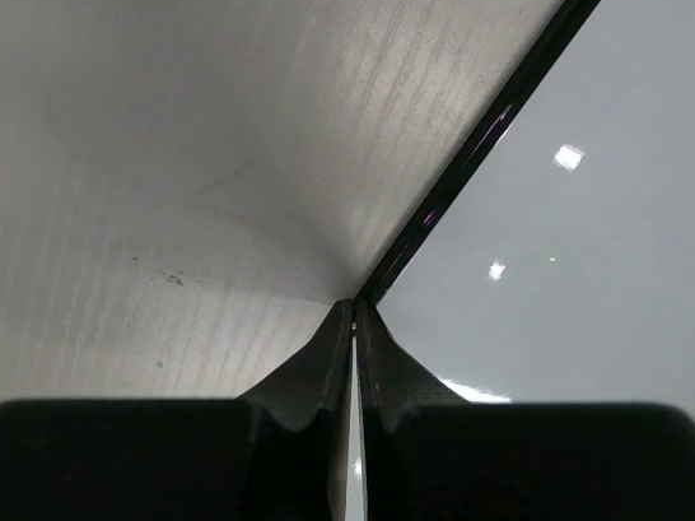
[request] How far is point column 527, row 198 from where the picture was taken? (in inches)
[reply] 5.6
[request] quick check: point column 517, row 99 or point column 293, row 386 closer to cam?
[reply] point column 293, row 386
[request] Need depth of point column 270, row 157 from the camera. (in inches)
[reply] 4.9
[request] distance from camera to point column 27, row 147? (in inches)
[reply] 4.6
[request] Compute the depth of point column 13, row 91 in camera coordinates. (in inches)
[reply] 4.3
[request] Point column 596, row 328 is how far from the camera? (in inches)
[reply] 6.9
